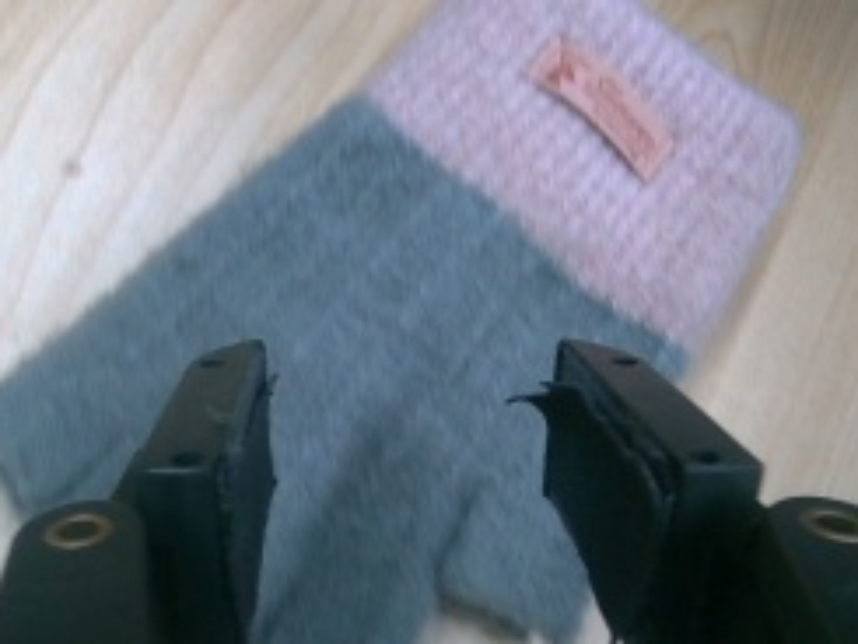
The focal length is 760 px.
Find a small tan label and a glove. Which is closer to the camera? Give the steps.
Small tan label: pixel (604, 106), depth ~ 19.0 cm
Glove: pixel (407, 330), depth ~ 16.5 cm
Depths: 16.5 < 19.0
Closer: glove
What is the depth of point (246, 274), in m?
0.167
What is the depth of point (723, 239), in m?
0.186
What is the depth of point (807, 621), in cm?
6.3
